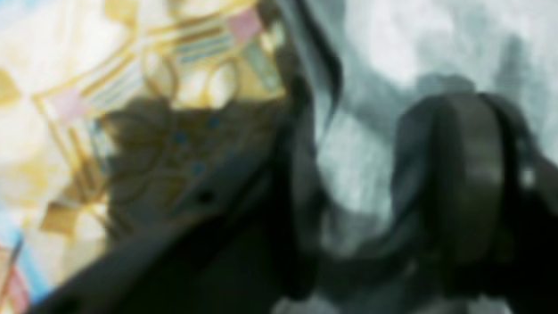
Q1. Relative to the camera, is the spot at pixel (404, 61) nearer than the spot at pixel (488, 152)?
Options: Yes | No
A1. No

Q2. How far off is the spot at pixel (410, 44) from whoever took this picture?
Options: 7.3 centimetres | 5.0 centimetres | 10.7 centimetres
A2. 10.7 centimetres

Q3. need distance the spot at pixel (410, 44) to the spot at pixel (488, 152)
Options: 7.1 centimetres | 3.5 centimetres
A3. 3.5 centimetres

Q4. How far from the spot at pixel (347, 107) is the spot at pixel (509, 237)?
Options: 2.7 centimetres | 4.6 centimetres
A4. 4.6 centimetres

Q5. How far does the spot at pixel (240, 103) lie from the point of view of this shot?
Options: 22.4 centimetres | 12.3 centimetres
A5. 12.3 centimetres

